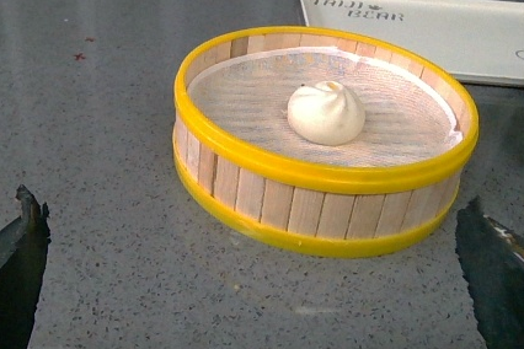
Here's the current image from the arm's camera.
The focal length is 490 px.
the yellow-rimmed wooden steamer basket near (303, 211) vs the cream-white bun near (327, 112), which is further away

the cream-white bun

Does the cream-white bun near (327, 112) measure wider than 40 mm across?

yep

